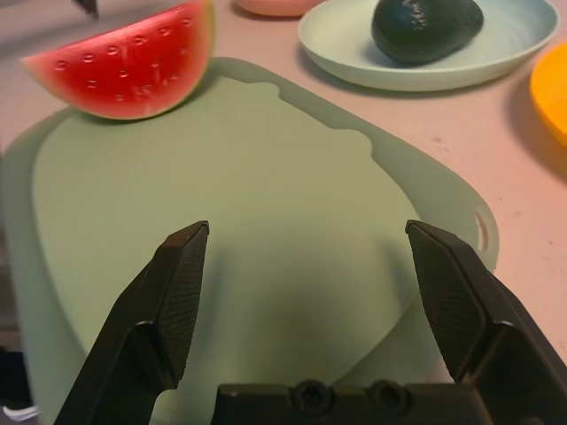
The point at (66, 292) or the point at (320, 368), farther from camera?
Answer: point at (66, 292)
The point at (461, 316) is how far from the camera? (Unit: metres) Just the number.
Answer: 0.087
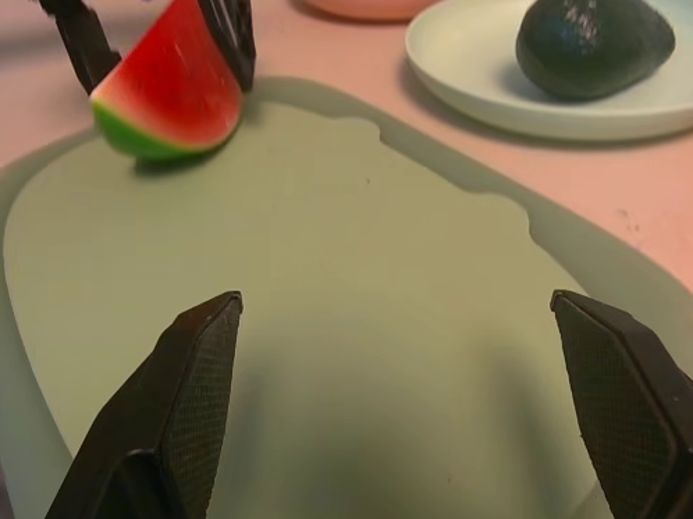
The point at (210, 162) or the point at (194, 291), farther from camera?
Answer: point at (210, 162)
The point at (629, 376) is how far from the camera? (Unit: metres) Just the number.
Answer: 0.090
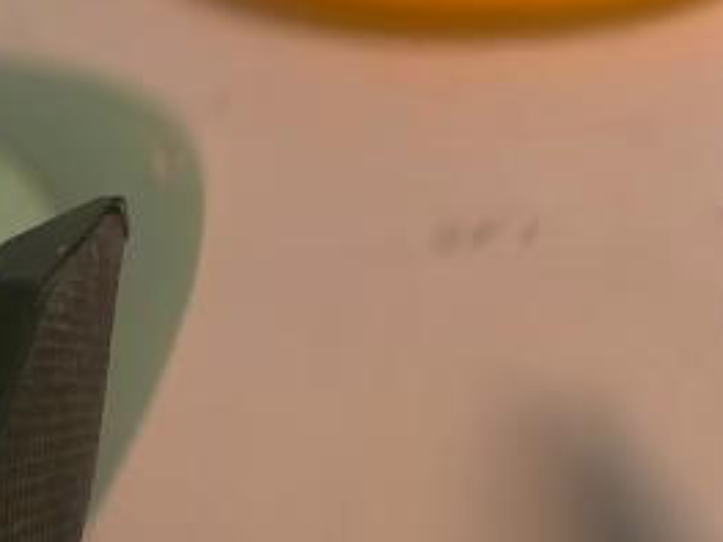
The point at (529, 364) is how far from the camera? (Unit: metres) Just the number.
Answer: 0.175
